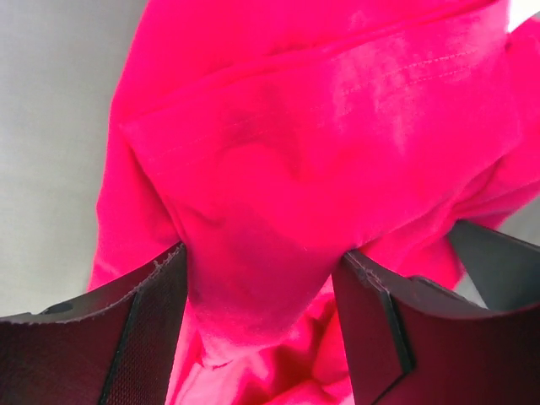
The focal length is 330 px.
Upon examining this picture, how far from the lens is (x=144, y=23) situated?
115mm

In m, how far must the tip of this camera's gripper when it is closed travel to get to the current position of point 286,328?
0.04

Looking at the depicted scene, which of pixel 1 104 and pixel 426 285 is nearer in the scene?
pixel 426 285

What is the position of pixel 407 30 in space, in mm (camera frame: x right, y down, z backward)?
(55, -69, -131)

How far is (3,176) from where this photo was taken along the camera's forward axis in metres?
0.12

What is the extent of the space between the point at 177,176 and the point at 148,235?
1.12 inches

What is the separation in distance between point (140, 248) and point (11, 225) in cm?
5.0

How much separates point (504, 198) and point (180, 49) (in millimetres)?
175

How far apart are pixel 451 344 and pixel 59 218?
0.462ft

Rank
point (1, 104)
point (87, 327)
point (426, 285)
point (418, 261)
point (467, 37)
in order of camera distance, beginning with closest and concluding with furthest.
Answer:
point (87, 327) < point (426, 285) < point (1, 104) < point (467, 37) < point (418, 261)

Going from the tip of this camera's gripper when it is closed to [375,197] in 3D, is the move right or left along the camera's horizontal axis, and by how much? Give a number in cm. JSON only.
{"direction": "right", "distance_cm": 4.7}

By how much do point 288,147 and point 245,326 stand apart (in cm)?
8.0

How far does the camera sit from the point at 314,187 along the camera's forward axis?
0.13 metres

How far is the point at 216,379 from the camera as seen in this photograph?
178 millimetres

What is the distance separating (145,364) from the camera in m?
0.09

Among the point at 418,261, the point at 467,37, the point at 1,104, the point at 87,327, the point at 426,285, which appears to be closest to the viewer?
the point at 87,327

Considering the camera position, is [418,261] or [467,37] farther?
[418,261]

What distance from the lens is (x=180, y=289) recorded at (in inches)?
5.03

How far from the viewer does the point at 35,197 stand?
5.03 inches

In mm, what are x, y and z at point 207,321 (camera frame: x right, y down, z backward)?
(-28, 52, -146)

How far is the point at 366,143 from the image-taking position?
135 millimetres

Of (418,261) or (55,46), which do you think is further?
(418,261)

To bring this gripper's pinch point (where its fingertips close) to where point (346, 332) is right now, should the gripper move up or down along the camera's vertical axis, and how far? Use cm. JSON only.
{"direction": "down", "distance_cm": 2.9}

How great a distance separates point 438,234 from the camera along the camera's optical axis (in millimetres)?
187

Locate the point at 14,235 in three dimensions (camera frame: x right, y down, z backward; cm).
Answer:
(-10.2, 1.3, -13.0)

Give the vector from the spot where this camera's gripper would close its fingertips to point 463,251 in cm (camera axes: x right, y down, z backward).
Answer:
(11.3, 0.8, -3.8)

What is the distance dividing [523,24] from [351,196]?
11.7cm
